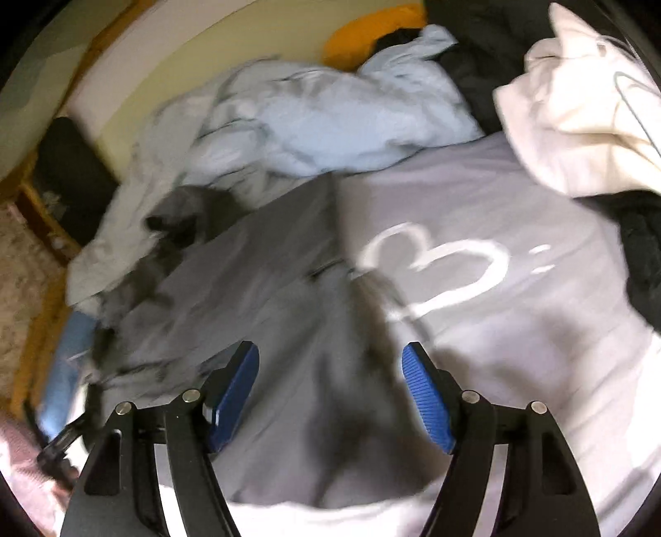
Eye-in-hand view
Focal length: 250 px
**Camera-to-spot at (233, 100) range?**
The range from the camera to the spot at (233, 100) is 43 cm.

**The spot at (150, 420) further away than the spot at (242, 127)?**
No

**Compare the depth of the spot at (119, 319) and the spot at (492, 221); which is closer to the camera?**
Measured from the camera, the closer of the spot at (119, 319) and the spot at (492, 221) is the spot at (492, 221).

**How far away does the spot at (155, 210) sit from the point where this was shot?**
The z-distance from the camera to the spot at (155, 210) is 39 cm.

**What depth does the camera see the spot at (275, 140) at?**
The camera depth at the spot at (275, 140) is 43 cm.

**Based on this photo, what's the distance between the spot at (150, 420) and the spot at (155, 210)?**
Taking depth into account, the spot at (150, 420) and the spot at (155, 210) are 46 cm apart.

